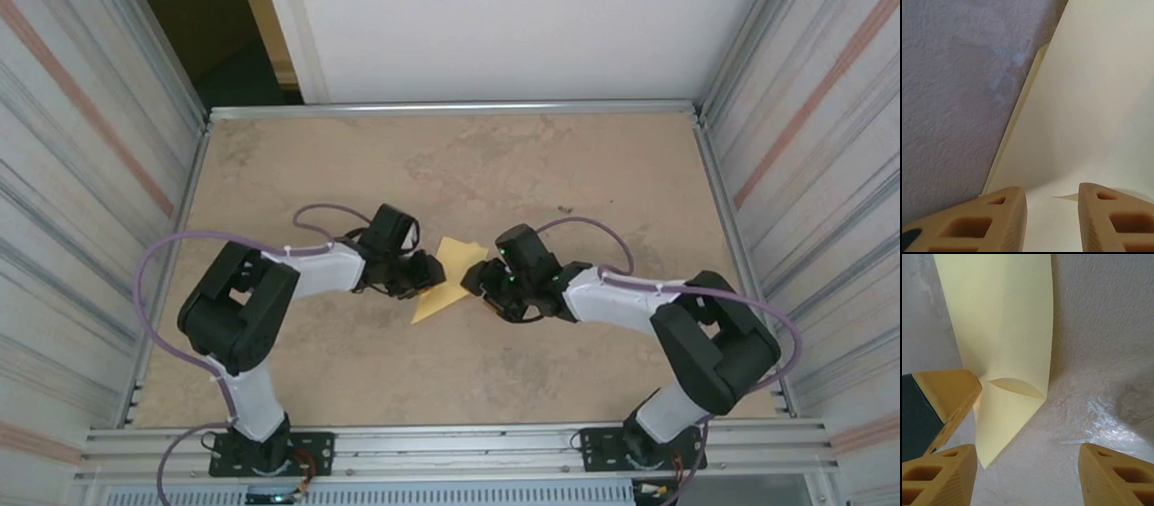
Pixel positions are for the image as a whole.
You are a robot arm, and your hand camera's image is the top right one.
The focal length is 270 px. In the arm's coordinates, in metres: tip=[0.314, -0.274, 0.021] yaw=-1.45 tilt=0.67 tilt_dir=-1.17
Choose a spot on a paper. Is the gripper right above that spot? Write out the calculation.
Paper: pixel (1119, 84)
Spot straight below the gripper: (1040, 189)
Gap right in the picture ≈ 0.038 m
Gap up in the picture ≈ 0.034 m
Picture right, in the arm's axes = (cos(yaw), sin(yaw)) = (cos(-1.45), sin(-1.45)) = (0.121, -0.993)
Picture up, in the arm's axes = (-sin(yaw), cos(yaw)) = (0.993, 0.121)
Move = gap right × picture right + gap up × picture up = 0.038 × (0.121, -0.993) + 0.034 × (0.993, 0.121) = (0.038, -0.034) m
Goal = tip + move = (0.314, -0.274) + (0.038, -0.034) = (0.352, -0.308) m
Length of the move = √(0.038² + (-0.034)²) = 0.051 m
Lined up (within 0.02 m)? 0.051 ≥ 0.02, so no
